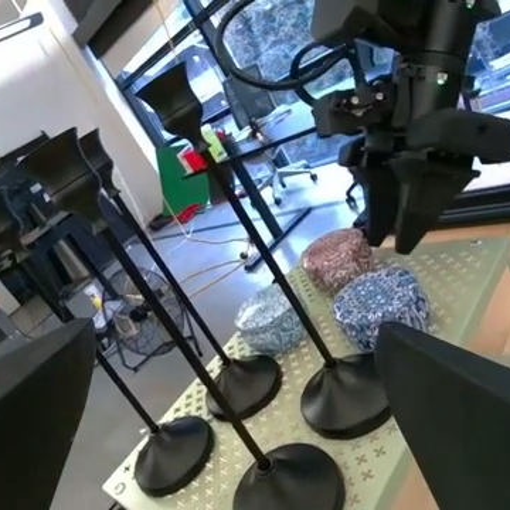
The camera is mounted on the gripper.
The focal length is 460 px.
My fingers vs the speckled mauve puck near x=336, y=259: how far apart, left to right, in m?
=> right 0.117 m
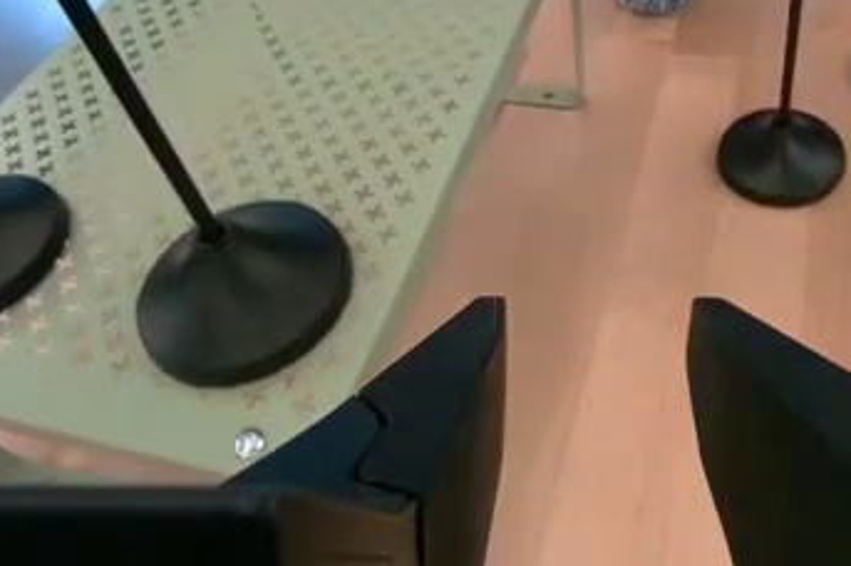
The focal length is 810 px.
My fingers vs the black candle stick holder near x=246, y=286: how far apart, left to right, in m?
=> left 0.093 m
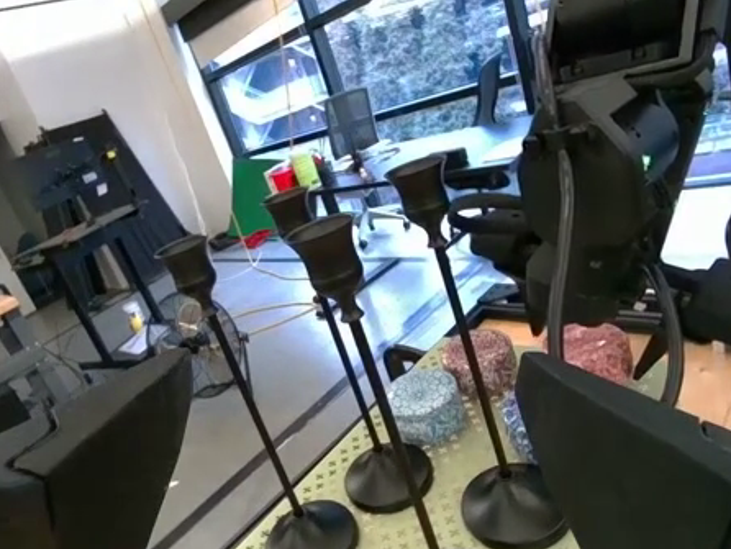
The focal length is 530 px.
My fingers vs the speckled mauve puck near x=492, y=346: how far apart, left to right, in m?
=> right 0.152 m
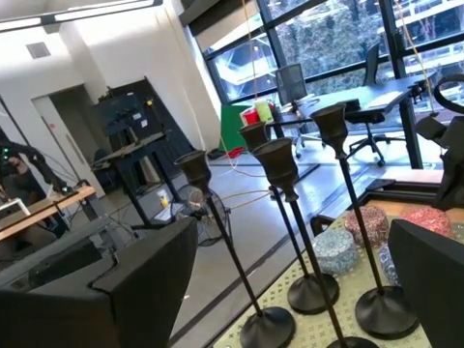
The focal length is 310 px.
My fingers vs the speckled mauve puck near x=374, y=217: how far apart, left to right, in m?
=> right 0.152 m
